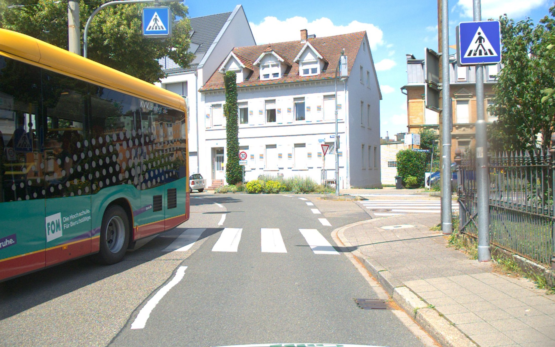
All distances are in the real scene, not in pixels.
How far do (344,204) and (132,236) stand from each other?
38.8ft

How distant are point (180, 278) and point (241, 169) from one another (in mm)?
27874

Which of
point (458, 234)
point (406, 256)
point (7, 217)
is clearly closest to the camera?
point (7, 217)

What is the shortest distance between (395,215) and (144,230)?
29.9 ft

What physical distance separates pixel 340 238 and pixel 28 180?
689 cm

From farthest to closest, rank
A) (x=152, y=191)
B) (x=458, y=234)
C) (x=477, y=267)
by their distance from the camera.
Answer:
(x=458, y=234) > (x=152, y=191) > (x=477, y=267)

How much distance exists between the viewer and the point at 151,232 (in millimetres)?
8838

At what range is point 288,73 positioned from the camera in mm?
39330

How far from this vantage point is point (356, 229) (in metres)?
12.2

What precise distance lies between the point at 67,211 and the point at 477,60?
621 cm

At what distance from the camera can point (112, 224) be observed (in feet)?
26.2

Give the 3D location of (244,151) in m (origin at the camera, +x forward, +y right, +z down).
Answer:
(33.94, -2.69, -1.36)

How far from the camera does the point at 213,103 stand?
4121 centimetres

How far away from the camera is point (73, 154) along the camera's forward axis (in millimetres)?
6828

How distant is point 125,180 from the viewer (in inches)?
308

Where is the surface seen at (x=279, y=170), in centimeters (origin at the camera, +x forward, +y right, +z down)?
(3890, -19, -3)

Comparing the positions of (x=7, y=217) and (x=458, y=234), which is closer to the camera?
(x=7, y=217)

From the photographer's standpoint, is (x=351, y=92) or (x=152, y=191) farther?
(x=351, y=92)

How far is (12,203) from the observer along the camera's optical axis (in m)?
5.37

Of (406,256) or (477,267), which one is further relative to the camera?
(406,256)

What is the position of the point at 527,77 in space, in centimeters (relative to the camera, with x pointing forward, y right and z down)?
(890, 469, -170)

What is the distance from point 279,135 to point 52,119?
29.6 m

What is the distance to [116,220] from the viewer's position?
7919 mm
